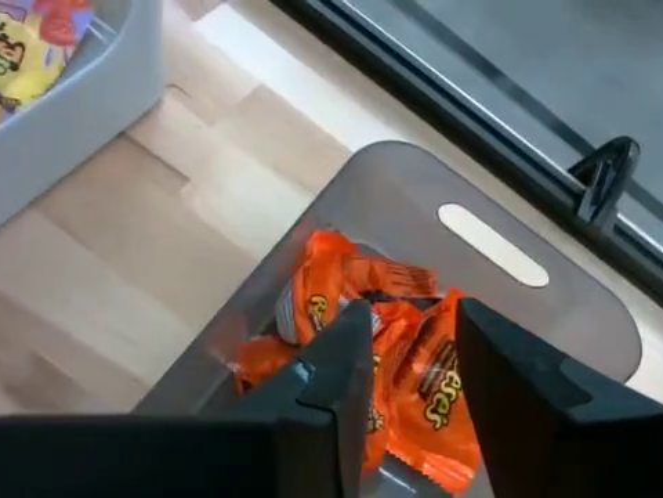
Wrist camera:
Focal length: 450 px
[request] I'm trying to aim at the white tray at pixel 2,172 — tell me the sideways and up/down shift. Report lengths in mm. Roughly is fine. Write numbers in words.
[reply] Left one hundred fifty-eight millimetres; up twenty-two millimetres
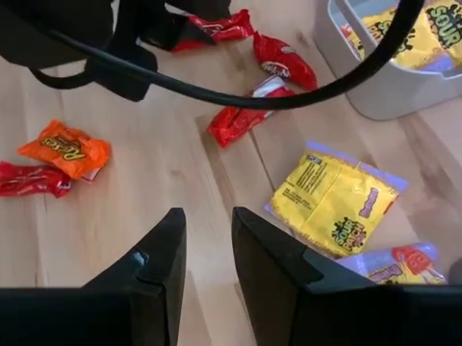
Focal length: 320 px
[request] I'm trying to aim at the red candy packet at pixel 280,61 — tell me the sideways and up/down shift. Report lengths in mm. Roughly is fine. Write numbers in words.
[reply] Right seventy-four millimetres; up forty-eight millimetres
